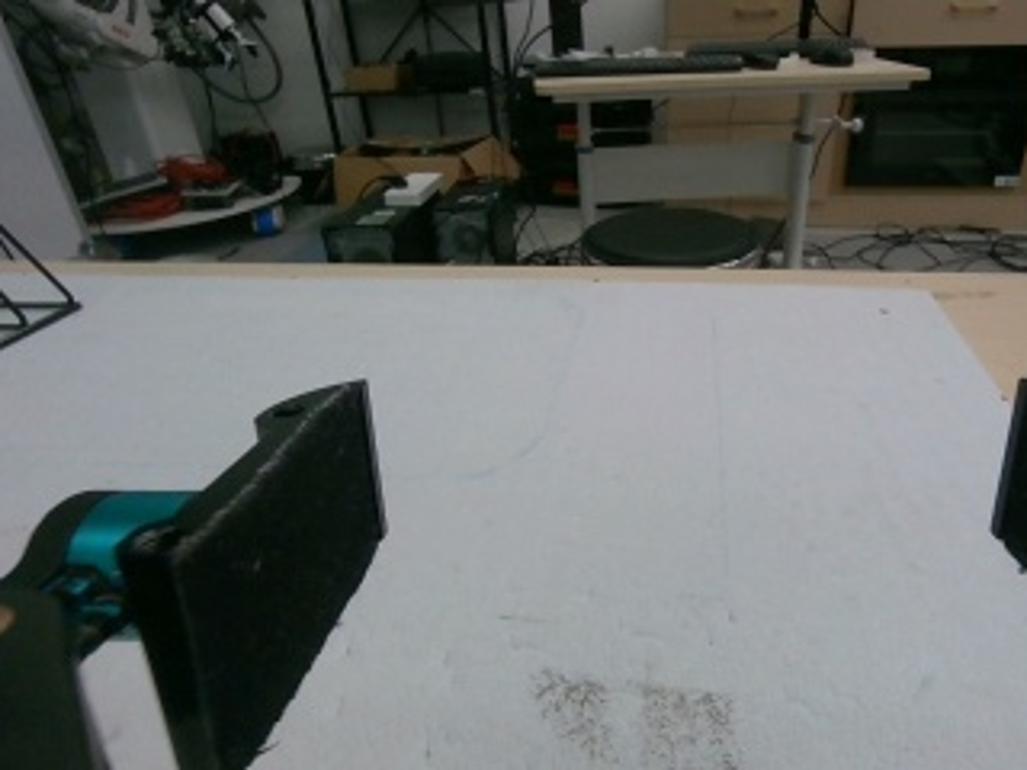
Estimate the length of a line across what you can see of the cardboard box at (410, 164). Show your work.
Real size ≈ 65.0 cm
Edges: (335, 175), (507, 151)
Apparent size = √((507 - 335)² + (175 - 151)²) = 174 px
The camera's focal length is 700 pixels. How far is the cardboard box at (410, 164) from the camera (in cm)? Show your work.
Depth = focal length × real size / apparent size = 700 × 65.0 / 174 = 261.5 cm
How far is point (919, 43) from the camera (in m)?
2.183
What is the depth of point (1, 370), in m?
0.351
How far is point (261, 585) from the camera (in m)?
0.065
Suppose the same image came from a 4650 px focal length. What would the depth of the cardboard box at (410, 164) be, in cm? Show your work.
Depth = focal length × real size / apparent size = 4650 × 65.0 / 174 = 1737.1 cm
